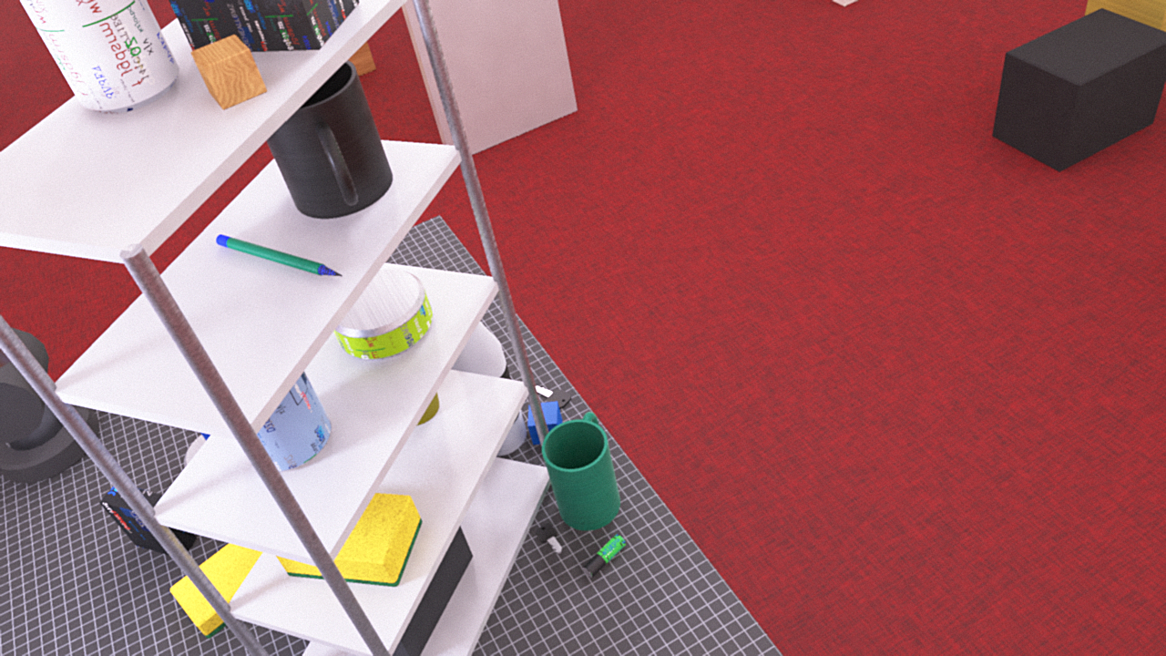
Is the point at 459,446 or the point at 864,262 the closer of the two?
the point at 459,446

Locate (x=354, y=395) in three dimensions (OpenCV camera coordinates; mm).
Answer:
(-187, 56, 772)

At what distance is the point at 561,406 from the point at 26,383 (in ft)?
2.04

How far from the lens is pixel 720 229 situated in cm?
238.4

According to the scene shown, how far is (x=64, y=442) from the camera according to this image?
3.805 feet

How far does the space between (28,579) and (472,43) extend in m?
1.91

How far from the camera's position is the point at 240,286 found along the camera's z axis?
0.67m

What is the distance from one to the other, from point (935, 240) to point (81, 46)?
2.02 metres

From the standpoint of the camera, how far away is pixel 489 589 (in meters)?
0.95

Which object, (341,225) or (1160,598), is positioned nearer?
(341,225)

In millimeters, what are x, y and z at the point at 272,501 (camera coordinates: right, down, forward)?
(-232, 130, 704)

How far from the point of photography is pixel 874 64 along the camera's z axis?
111.75 inches

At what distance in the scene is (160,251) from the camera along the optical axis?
2.71 m

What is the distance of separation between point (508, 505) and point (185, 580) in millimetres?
346

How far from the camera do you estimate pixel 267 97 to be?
1.850 ft

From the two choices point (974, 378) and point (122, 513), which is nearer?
point (122, 513)

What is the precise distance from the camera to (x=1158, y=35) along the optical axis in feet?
7.42
